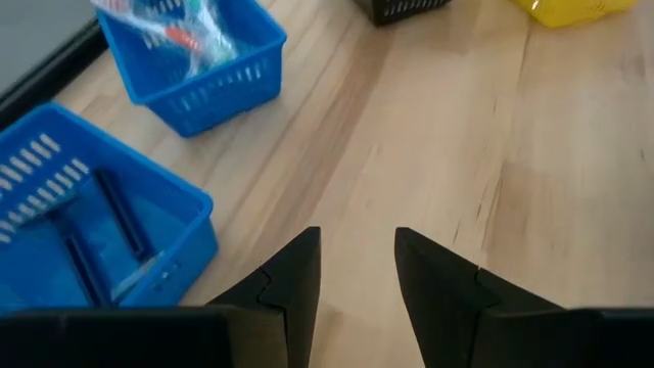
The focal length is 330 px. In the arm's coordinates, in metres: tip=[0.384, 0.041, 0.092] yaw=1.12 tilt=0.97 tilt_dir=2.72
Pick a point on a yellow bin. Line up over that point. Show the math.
Yellow bin: at (553, 15)
Spot straight below the gripper: (356, 319)
Error right in the picture ≈ 0.184 m
Error up in the picture ≈ 0.242 m
Picture right, in the arm's axes = (cos(yaw), sin(yaw)) = (cos(1.12), sin(1.12)) = (0.436, 0.900)
Picture up, in the arm's axes = (-sin(yaw), cos(yaw)) = (-0.900, 0.436)
Move = error right × picture right + error up × picture up = 0.184 × (0.436, 0.900) + 0.242 × (-0.900, 0.436) = (-0.138, 0.271) m
Goal = tip + move = (0.384, 0.041) + (-0.138, 0.271) = (0.246, 0.312) m
Length of the move = √((-0.138)² + 0.271²) = 0.304 m
Lined up before moving (within 0.02 m)? 0.304 ≥ 0.02, so no
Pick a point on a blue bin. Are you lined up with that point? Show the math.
Blue bin: at (196, 102)
Spot straight below the gripper: (356, 319)
Error right in the picture ≈ -0.109 m
Error up in the picture ≈ 0.140 m
Picture right, in the arm's axes = (cos(yaw), sin(yaw)) = (cos(1.12), sin(1.12)) = (0.436, 0.900)
Picture up, in the arm's axes = (-sin(yaw), cos(yaw)) = (-0.900, 0.436)
Move = error right × picture right + error up × picture up = -0.109 × (0.436, 0.900) + 0.140 × (-0.900, 0.436) = (-0.174, -0.037) m
Goal = tip + move = (0.384, 0.041) + (-0.174, -0.037) = (0.210, 0.004) m
Length of the move = √((-0.174)² + (-0.037)²) = 0.178 m
Lined up (within 0.02 m)? 0.178 ≥ 0.02, so no
